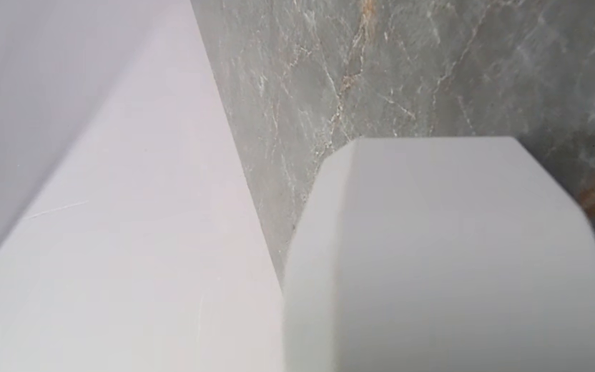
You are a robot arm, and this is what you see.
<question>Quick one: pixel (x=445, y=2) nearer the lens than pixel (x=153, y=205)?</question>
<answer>yes</answer>
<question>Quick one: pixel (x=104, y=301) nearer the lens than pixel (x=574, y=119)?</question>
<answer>no</answer>
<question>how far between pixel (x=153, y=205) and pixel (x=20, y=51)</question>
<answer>roughly 20.8 cm</answer>
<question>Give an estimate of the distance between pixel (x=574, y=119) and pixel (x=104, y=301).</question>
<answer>roughly 57.8 cm</answer>
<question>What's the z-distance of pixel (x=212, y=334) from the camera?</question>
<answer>roughly 60.0 cm</answer>
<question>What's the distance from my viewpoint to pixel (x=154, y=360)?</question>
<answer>roughly 59.2 cm</answer>
